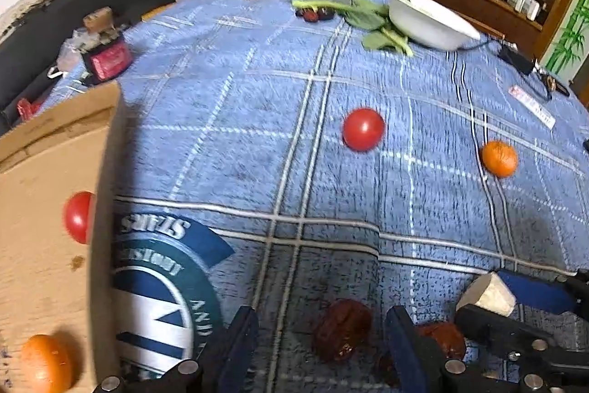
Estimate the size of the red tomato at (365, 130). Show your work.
Physical size ~ 2.8 cm
Opposite edges: (344, 120), (381, 138)
Size in pixels = sqrt((381 - 344)**2 + (138 - 120)**2) = 41 px
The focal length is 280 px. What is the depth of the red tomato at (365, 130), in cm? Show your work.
Distance from the camera = focal length * physical size / size in pixels = 280 * 2.8 / 41 = 19.1 cm
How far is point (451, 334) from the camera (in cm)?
11.9
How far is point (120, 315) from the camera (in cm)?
12.2
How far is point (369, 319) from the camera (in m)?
0.129
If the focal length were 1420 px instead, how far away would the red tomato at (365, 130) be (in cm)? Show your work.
Distance from the camera = focal length * physical size / size in pixels = 1420 * 2.8 / 41 = 97.0 cm
